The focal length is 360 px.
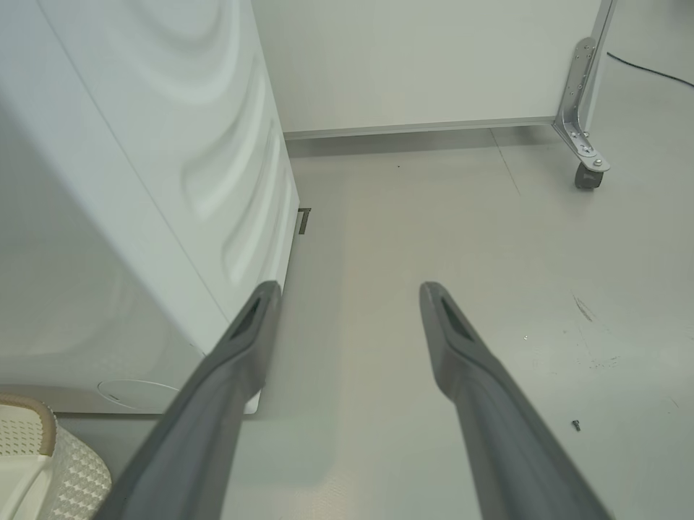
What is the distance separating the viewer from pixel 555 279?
59.3 centimetres

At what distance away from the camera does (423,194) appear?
78.7 cm

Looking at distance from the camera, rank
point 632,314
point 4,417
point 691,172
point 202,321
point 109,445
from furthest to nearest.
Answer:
1. point 691,172
2. point 632,314
3. point 109,445
4. point 4,417
5. point 202,321

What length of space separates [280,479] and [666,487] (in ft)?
1.434

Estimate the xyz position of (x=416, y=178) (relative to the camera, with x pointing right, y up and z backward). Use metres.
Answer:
(0.154, 0.189, -0.834)

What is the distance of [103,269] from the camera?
0.236 meters

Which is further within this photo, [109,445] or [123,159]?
[109,445]

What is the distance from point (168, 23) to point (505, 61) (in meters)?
0.666

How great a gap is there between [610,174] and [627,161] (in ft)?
0.234

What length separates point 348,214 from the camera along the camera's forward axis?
76.4cm

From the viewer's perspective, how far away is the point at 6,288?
9.81 inches

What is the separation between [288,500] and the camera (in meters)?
0.390

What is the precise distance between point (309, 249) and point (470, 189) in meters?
0.376

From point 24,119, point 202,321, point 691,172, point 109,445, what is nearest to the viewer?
point 24,119

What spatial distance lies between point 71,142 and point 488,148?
88.0cm

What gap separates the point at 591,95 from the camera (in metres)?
0.787

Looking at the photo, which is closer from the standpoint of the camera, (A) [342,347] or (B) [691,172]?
(A) [342,347]

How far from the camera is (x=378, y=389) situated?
0.482 m

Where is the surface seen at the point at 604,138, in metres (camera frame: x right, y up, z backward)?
(0.618, 0.293, -0.881)

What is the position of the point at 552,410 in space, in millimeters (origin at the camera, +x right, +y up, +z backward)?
(260, -191, -442)

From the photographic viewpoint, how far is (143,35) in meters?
0.267

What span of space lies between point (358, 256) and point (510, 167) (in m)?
0.432

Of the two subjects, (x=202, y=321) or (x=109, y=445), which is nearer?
(x=202, y=321)
